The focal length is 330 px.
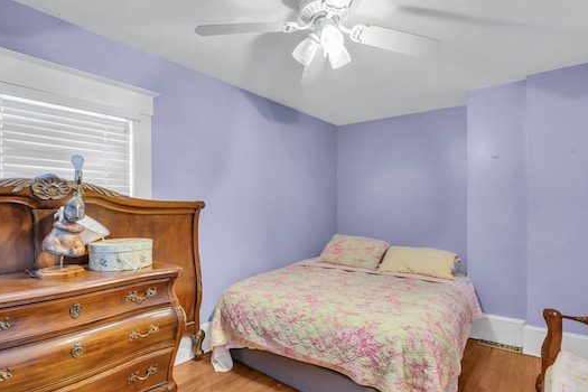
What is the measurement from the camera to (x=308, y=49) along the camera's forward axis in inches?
66.7

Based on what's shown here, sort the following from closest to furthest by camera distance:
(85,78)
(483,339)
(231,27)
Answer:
(231,27) < (85,78) < (483,339)

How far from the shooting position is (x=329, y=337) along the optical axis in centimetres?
193

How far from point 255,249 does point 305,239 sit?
84cm

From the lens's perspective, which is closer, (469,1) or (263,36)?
(469,1)

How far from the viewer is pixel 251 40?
2.17 m

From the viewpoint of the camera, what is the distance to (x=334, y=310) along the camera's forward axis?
6.74 ft

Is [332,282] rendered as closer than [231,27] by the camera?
No

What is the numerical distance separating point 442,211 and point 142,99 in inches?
122

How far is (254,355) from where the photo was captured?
240 centimetres

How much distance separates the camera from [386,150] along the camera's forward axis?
3986mm

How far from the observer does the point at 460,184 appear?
350cm

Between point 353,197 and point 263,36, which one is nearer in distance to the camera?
point 263,36

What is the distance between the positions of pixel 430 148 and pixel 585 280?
1.80m

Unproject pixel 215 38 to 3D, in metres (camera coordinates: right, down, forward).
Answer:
(-0.51, -1.02, 2.16)

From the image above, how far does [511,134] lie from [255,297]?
2.59 meters

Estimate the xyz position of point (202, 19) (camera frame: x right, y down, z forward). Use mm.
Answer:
(-537, -1028, 1944)

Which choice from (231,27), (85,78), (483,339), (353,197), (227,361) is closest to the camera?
(231,27)

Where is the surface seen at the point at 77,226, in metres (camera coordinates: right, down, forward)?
(-1.03, 0.15, 1.56)

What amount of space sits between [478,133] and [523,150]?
1.28 ft

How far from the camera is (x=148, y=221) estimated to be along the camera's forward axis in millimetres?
2183

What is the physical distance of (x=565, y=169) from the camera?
2597mm

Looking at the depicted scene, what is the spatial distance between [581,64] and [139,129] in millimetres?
3324
